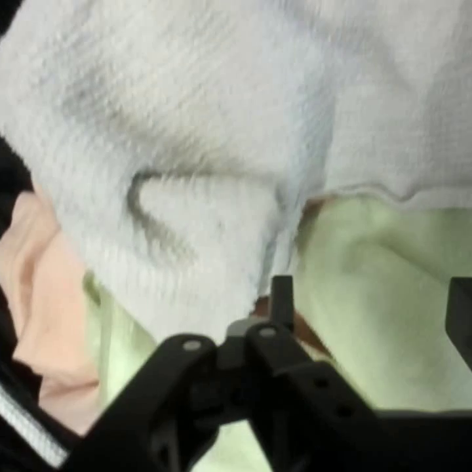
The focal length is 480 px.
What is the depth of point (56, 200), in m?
0.191
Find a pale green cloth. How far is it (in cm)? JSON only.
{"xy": [383, 254], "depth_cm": 23.2}
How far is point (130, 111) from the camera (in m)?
0.201
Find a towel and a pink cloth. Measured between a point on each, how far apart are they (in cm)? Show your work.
Towel: pixel (191, 113), depth ≈ 20.4 cm
Pink cloth: pixel (54, 316), depth ≈ 23.8 cm
Offset across the image ≈ 11.8 cm
Depth offset = 23.8 - 20.4 = 3.4 cm
Straight-line distance = √(offset across the image² + depth offset²) = √(11.8² + 3.4²) = 12.3 cm
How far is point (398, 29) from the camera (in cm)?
21.7
